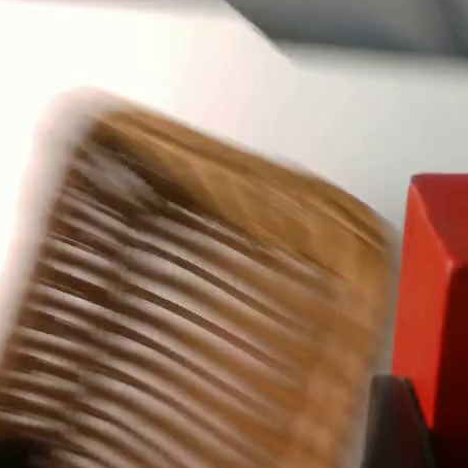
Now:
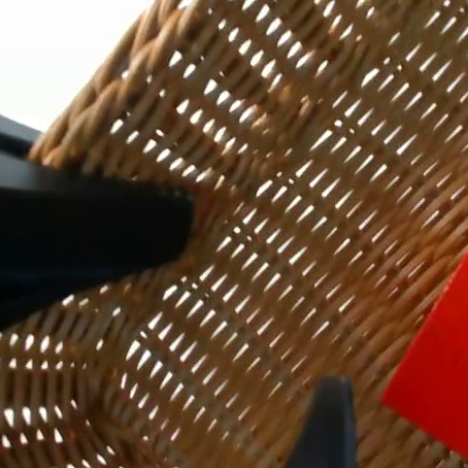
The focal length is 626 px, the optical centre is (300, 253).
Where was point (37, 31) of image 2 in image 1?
out of view
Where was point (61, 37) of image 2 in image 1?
out of view
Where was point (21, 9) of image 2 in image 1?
out of view
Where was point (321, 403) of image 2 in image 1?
on the gripper
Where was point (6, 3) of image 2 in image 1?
out of view
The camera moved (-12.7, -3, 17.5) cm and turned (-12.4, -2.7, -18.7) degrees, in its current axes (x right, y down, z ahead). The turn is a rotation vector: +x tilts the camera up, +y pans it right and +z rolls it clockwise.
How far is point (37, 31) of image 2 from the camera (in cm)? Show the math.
Same point in image 1: out of view, so can't triangulate
Estimated depth ≈ 36.9 cm
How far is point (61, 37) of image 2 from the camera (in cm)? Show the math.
Same point in image 1: out of view, so can't triangulate
Estimated depth ≈ 36.1 cm
